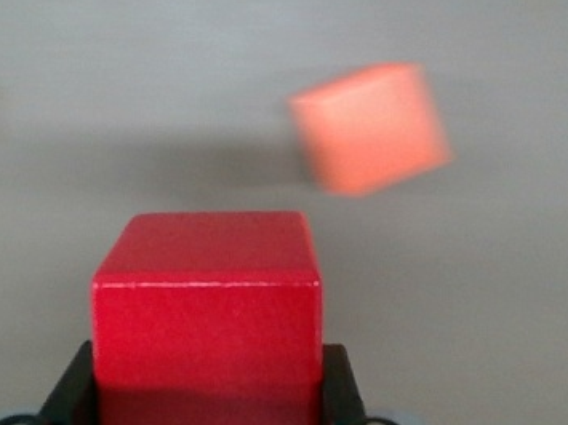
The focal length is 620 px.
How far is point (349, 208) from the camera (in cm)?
33.6
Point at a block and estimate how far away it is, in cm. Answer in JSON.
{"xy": [205, 294], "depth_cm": 13.2}
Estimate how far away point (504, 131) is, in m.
0.34
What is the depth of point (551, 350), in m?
0.35
